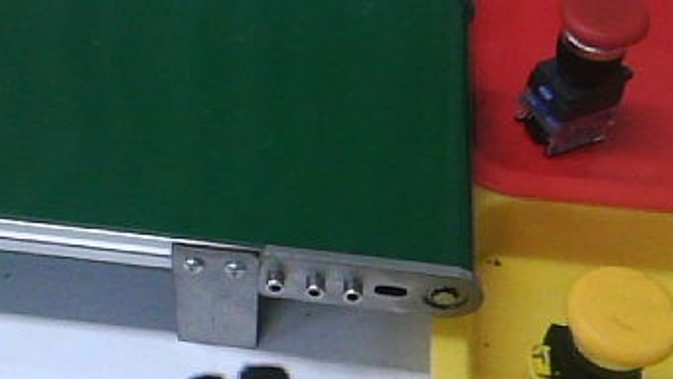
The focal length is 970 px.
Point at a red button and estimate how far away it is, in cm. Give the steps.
Position in the image: (602, 16)
Opposite edges: (563, 17), (648, 17)
Apparent span = 648 - 563 = 85 px
Actual span ≈ 3.5 cm
Distance = focal length × actual span / apparent span = 970 × 3.5 / 85 = 39.9 cm
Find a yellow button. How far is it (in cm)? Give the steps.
Position in the image: (624, 322)
Opposite edges: (624, 269), (624, 370)
Apparent span = 370 - 269 = 101 px
Actual span ≈ 3.6 cm
Distance = focal length × actual span / apparent span = 970 × 3.6 / 101 = 34.6 cm
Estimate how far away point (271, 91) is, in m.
0.40
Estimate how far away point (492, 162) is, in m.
0.46
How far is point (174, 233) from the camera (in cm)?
35.7
